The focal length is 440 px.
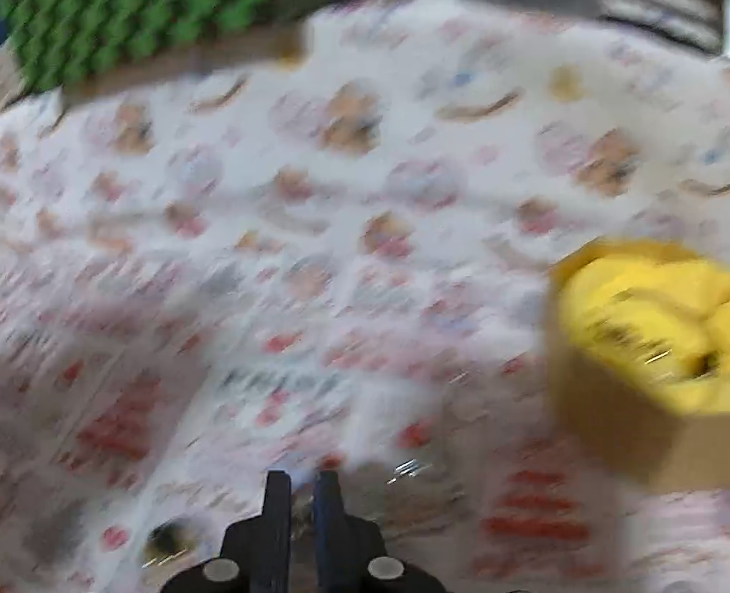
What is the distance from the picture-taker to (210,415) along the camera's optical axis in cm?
17.0

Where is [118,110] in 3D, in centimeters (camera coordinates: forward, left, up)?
(22.0, 14.1, 12.0)

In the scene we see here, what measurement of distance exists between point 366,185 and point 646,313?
0.502ft

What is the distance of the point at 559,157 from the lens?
0.200m

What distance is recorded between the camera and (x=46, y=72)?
186mm

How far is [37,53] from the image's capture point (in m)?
0.176

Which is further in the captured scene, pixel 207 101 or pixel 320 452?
pixel 207 101

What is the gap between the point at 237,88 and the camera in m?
0.206

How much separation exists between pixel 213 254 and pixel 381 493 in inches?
7.73

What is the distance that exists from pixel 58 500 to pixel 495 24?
27.9cm

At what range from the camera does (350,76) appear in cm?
19.6

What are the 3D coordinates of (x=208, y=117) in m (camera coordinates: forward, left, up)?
(0.218, 0.081, 0.102)

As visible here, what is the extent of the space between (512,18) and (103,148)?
24.5 centimetres

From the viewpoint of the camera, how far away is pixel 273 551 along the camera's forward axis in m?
0.078

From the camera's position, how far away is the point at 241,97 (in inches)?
8.24

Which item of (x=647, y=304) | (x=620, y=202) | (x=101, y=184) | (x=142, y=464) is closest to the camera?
(x=142, y=464)

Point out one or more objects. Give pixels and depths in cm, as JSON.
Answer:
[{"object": "yellow-lined box", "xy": [671, 359], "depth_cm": 15.1}, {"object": "table", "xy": [376, 244], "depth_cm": 25.4}]

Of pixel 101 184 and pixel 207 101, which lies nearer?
pixel 207 101
